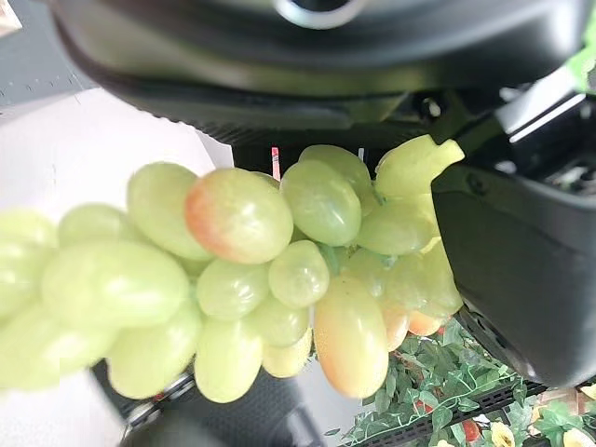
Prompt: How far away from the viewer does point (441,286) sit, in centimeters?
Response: 8.6 centimeters

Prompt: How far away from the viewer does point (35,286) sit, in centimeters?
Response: 7.1 centimeters

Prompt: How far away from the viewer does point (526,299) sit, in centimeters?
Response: 6.3 centimeters

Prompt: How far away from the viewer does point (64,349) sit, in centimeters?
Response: 7.0 centimeters

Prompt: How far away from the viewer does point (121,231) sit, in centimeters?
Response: 8.0 centimeters

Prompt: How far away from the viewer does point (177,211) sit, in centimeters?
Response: 7.6 centimeters

